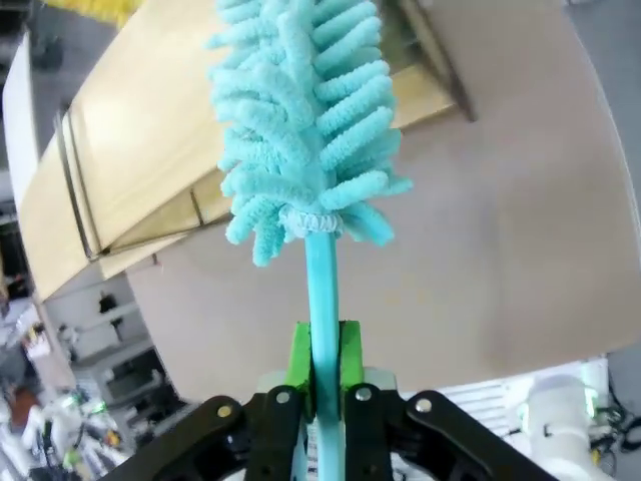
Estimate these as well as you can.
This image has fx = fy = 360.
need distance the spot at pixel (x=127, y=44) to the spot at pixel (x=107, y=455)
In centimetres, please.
279.5
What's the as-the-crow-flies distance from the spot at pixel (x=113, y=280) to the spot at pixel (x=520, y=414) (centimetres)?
298.2
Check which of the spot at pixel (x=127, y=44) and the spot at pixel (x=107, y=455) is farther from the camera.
spot at pixel (x=107, y=455)
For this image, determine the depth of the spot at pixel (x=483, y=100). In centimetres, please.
44.9
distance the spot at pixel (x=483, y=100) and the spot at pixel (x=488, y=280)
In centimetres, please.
26.6
